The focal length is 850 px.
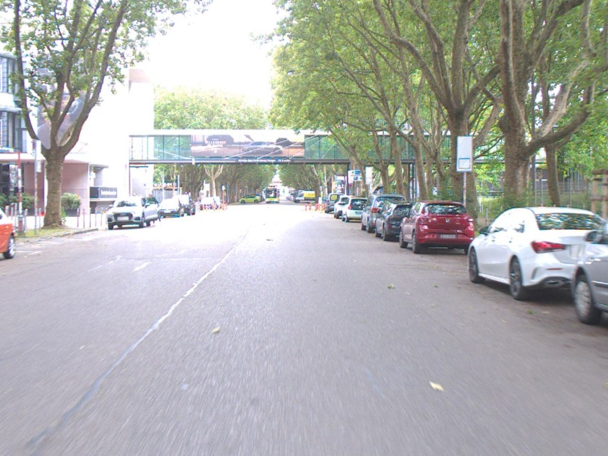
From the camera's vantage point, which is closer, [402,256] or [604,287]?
[604,287]

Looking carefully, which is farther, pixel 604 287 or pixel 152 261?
pixel 152 261

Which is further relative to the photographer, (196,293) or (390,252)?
(390,252)

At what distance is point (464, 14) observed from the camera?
34781 millimetres

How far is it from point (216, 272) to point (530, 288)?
21.9ft

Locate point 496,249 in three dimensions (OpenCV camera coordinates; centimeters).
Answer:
(337, 35, 1478)

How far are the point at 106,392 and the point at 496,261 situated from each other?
31.0ft

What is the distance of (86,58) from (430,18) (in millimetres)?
19394

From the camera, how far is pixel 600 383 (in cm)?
732

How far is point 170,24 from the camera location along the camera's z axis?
46257mm

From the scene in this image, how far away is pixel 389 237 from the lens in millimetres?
31217

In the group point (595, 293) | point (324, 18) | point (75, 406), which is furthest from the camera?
point (324, 18)

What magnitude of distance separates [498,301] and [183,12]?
3099cm

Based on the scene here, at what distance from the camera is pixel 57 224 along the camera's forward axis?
41.0 meters

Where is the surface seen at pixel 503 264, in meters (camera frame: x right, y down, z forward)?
(3.40, 0.59, 14.42)

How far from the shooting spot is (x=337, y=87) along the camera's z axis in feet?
186

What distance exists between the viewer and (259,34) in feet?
139

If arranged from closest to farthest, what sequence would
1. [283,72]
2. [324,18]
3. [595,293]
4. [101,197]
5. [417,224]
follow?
[595,293] < [417,224] < [324,18] < [283,72] < [101,197]

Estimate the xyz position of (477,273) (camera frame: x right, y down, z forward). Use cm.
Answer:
(333, 82, 1626)

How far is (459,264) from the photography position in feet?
67.1

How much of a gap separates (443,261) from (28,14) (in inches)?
1254

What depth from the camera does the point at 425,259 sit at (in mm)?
22255

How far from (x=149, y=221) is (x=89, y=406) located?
39343mm
